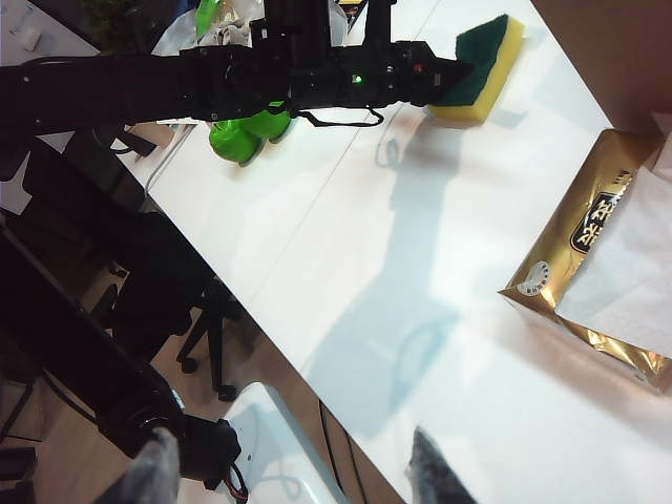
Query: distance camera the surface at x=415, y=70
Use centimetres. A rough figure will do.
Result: About 46 cm
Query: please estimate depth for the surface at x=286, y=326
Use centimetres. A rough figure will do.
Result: About 57 cm
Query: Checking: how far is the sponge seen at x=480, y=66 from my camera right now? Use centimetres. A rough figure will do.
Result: About 48 cm
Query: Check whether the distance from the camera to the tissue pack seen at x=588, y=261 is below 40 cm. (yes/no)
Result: Yes
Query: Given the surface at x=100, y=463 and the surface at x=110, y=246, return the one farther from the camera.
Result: The surface at x=100, y=463
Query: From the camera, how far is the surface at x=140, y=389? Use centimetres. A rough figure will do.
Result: About 45 cm
